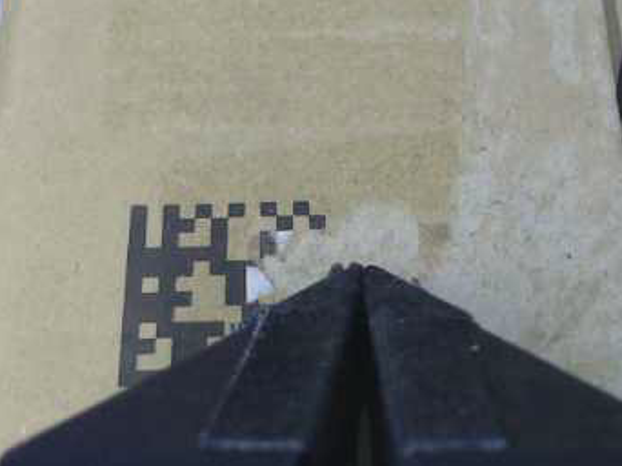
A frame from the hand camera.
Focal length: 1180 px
**What is the depth value of the code square near (195, 288), in centimeters? Tell me briefly.**
Depth: 19.9 cm.

**Q: distance between the code square near (195, 288) and the point at (179, 297), in centimeters? Tell me briefly.**
My estimate is 0.3 cm.

**Range to the point at (42, 86), in centimeters? Tell me briefly.**
Maybe 22.3 cm.

**Given the point at (100, 346) and the point at (124, 53), return the one closer to the camera. Tell me briefly.**
The point at (100, 346) is nearer the lens.

**When you look at this photo, can you tell me which of the two, the point at (126, 24) or the point at (179, 297), is positioned farther away from the camera that took it? Tell me briefly.**
The point at (126, 24) is more distant.

**depth of the point at (51, 175)
(in centimeters) Tell me briefly.**
Approximately 21.2 cm.

**Depth estimate for the point at (399, 168), please. (in centimeters) Tell me briefly.**
It's about 21.1 cm away.

